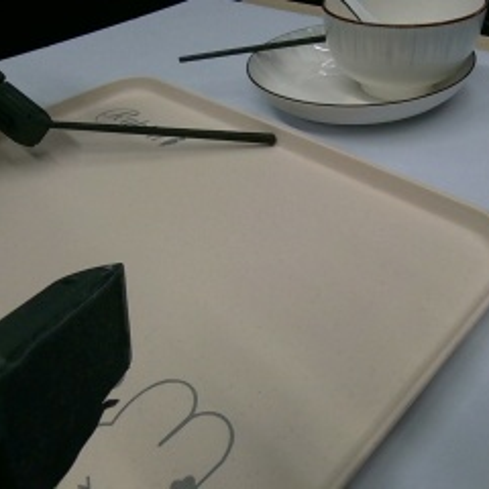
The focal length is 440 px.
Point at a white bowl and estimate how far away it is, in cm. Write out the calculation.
Pixel: (402, 51)
Endpoints: (331, 49), (473, 49)
Span in the image = 473 − 331 = 142 px
True span ≈ 9.8 cm
Depth = focal length × true span / span in the image = 440 × 9.8 / 142 = 30.4 cm
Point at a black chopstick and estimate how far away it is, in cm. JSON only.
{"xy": [312, 39], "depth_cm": 37.5}
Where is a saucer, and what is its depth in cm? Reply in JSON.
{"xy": [298, 76], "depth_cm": 37.8}
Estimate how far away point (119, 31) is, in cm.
54.4
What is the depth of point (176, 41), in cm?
49.7
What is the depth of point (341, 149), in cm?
28.2
